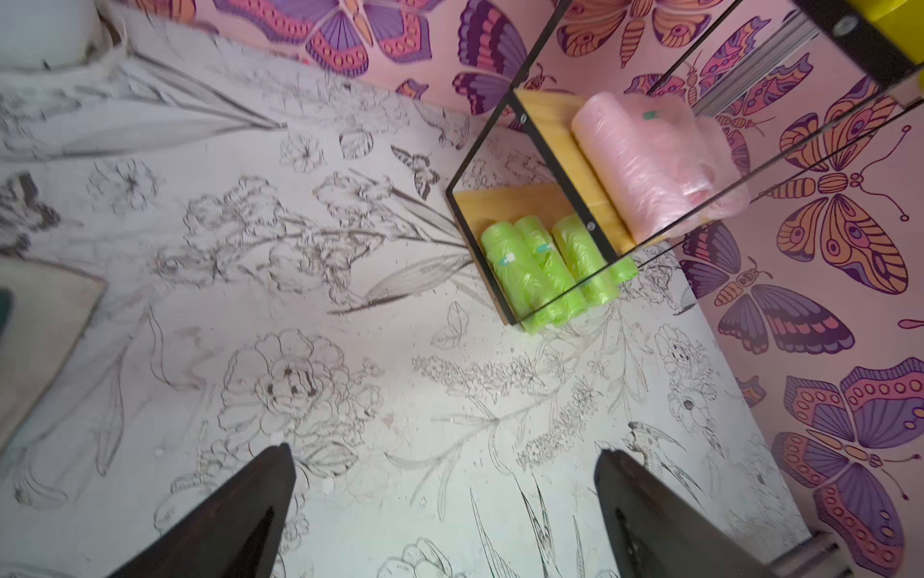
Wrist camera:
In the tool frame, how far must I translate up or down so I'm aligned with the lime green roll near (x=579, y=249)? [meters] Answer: down by 0.087 m
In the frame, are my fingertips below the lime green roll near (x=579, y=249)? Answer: yes
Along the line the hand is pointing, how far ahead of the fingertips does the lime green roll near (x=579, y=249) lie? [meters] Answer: about 0.388 m
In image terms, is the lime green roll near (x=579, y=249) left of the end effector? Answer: no
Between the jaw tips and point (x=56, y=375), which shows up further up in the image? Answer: point (x=56, y=375)
